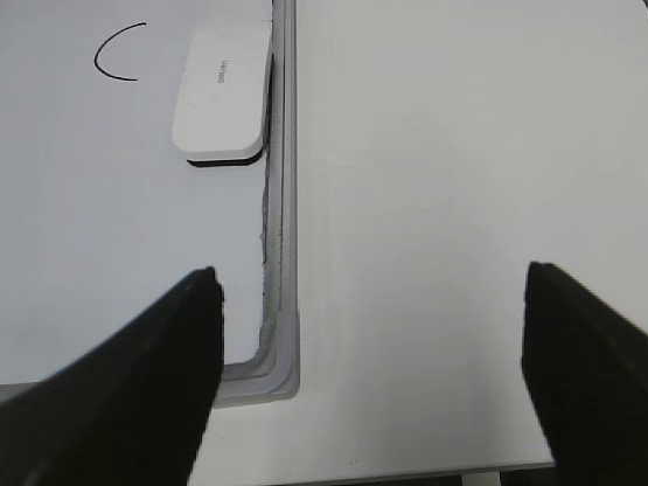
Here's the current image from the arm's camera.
Q1. Determine whether the eraser at <222, 92> is within 100 millimetres of the end-effector fingertips.
A1. No

